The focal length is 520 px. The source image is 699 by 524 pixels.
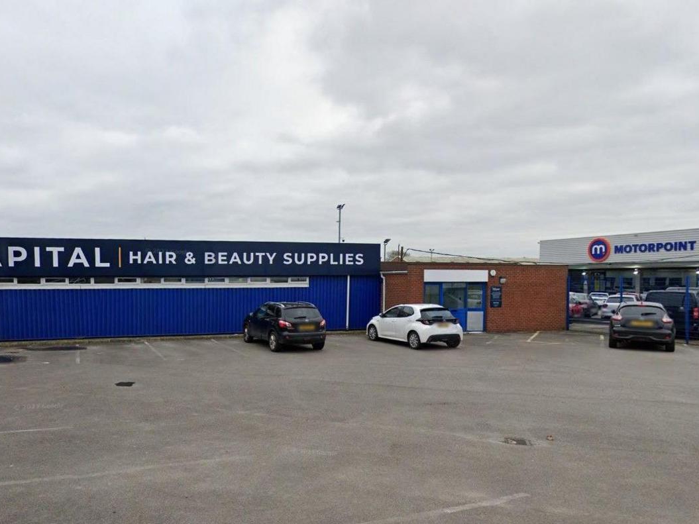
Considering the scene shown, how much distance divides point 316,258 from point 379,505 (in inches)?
650

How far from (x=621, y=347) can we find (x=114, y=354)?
16.2 meters

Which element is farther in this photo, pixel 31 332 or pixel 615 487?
pixel 31 332

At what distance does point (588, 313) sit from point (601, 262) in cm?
1185

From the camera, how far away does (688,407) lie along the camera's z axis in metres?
8.98

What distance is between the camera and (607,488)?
532 centimetres

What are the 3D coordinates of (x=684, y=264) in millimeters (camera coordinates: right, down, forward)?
(19024, 162, 30878)

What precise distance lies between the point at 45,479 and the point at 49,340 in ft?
47.2

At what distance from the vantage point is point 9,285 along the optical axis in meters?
16.8

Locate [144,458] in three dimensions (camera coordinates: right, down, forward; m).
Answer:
(-2.36, 2.26, 5.76)

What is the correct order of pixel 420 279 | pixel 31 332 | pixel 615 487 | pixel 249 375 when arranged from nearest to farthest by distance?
1. pixel 615 487
2. pixel 249 375
3. pixel 31 332
4. pixel 420 279

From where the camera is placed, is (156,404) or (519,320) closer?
(156,404)

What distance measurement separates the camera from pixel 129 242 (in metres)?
18.1

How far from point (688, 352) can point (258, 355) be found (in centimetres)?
1328

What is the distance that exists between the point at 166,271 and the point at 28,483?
1439cm

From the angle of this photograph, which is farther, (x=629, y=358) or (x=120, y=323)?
(x=120, y=323)

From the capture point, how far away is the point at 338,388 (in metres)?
10.0

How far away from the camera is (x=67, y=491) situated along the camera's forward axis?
478 cm

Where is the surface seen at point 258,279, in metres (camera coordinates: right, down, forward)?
(-3.69, 0.73, 20.46)

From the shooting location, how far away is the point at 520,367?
43.0 ft

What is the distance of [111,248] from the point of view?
705 inches

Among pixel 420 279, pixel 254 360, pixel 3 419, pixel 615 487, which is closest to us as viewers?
pixel 615 487

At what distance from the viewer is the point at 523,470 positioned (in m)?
5.81
